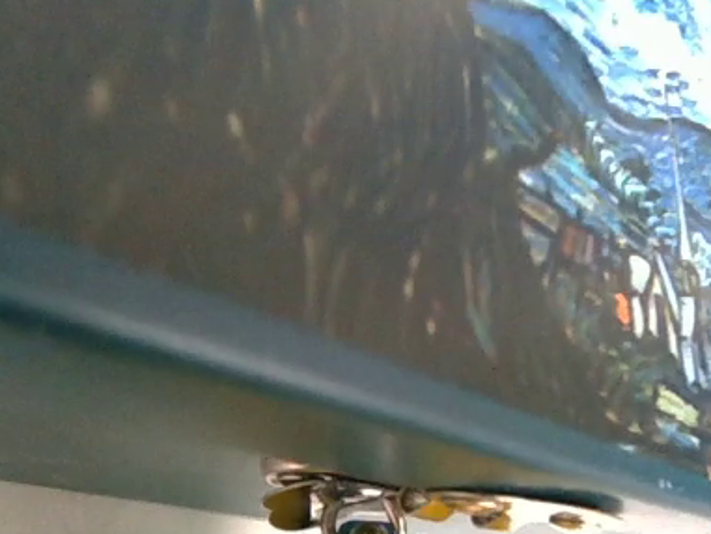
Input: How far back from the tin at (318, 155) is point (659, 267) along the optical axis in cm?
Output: About 2.7 centimeters.
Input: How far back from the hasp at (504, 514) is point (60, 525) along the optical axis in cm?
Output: About 2.5 centimeters.
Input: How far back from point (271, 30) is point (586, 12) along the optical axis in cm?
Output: About 3.1 centimeters.
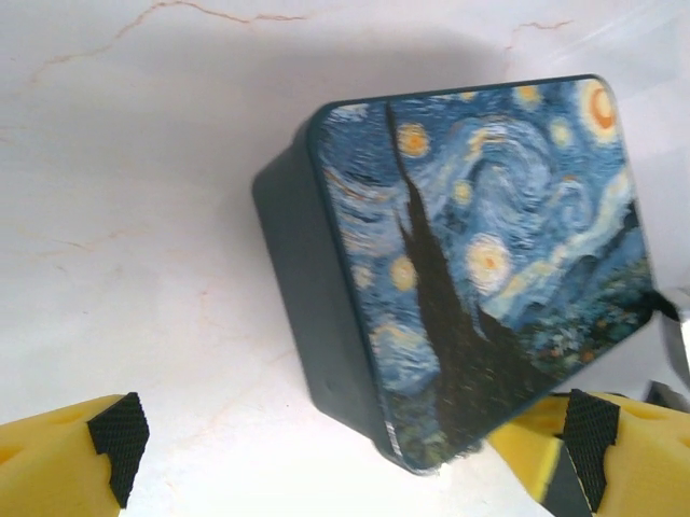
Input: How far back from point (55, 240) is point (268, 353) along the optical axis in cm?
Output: About 3.4 centimeters.
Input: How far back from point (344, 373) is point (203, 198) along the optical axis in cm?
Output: About 3.3 centimeters.
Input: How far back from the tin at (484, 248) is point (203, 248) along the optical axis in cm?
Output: About 2.5 centimeters.
